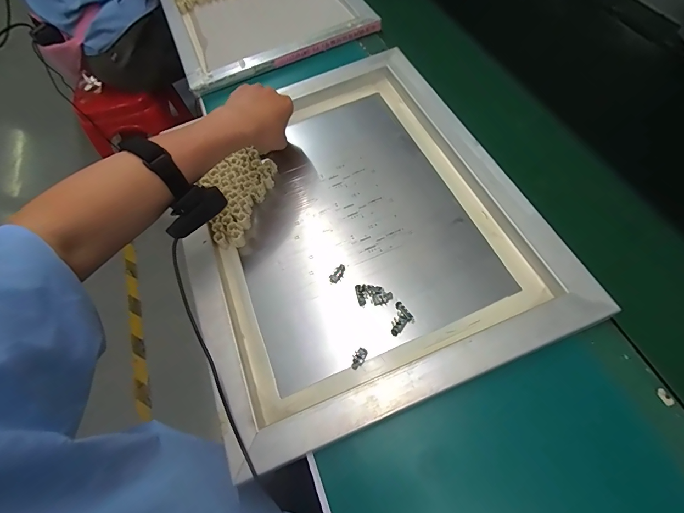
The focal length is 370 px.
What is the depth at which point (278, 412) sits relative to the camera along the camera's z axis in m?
0.381

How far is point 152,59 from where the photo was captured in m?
1.098

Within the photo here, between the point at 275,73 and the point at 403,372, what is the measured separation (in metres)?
0.580

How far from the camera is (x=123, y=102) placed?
1.199 metres

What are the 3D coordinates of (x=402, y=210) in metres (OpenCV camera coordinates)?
(0.081, -0.061, 0.490)

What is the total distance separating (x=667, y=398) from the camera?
0.356 m

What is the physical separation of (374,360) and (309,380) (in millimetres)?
74

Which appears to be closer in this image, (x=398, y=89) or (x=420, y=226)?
(x=420, y=226)

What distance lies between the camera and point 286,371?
409 millimetres

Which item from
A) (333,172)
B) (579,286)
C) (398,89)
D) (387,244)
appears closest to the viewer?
(579,286)

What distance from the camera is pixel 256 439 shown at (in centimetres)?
35.5

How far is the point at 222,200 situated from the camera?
17.16 inches

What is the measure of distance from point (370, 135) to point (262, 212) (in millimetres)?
204

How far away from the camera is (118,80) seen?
1138 millimetres

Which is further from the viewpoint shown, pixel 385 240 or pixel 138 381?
pixel 138 381

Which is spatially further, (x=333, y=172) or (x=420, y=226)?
(x=333, y=172)

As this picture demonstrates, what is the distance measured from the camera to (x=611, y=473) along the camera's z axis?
14.72 inches

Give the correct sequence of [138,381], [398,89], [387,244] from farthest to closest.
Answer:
[138,381] > [398,89] > [387,244]

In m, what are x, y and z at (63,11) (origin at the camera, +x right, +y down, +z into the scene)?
(-0.758, -0.665, 1.003)

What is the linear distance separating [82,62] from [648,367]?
1.477 m

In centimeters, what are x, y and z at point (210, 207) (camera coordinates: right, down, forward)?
(-15.0, -5.5, 42.0)

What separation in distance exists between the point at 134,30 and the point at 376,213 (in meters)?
1.009

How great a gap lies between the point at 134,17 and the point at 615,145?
1.218 m
